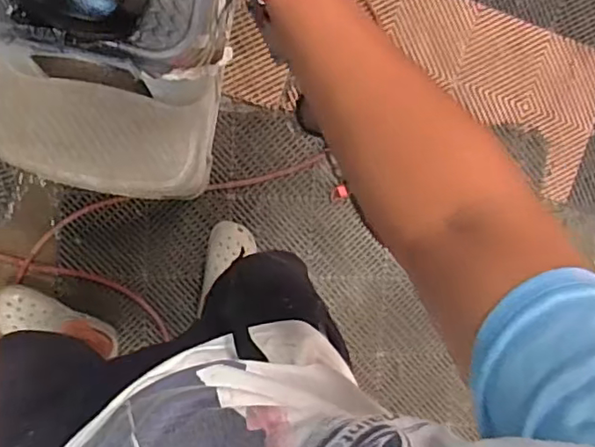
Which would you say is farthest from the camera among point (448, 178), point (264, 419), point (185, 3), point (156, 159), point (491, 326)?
point (156, 159)

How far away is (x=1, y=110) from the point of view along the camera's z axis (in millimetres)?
983

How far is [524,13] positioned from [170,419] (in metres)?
1.413

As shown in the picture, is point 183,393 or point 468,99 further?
point 468,99

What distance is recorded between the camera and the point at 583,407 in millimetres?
239

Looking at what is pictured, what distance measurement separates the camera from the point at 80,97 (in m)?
0.994

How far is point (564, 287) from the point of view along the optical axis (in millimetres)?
283

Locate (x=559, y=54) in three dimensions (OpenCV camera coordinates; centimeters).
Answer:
(66.4, -43.4, 149.2)

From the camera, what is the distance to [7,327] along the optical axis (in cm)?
123.7

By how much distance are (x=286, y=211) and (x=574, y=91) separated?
0.806m

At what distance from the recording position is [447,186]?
343 mm

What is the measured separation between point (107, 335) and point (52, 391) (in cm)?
71.1

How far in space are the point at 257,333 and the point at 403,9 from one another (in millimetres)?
1080

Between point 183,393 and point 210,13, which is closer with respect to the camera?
point 183,393

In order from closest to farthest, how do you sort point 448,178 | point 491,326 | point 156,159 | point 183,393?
1. point 491,326
2. point 448,178
3. point 183,393
4. point 156,159

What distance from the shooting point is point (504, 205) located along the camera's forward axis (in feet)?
1.074

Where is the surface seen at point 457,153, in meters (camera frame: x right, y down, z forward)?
(0.093, -0.041, 0.342)

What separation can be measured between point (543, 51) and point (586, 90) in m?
0.157

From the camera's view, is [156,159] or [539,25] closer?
[156,159]

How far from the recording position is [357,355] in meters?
1.507

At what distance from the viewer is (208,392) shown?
42.8 centimetres

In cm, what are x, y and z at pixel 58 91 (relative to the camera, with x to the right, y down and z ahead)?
(-42.7, -23.6, 99.3)

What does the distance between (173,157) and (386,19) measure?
67.9cm
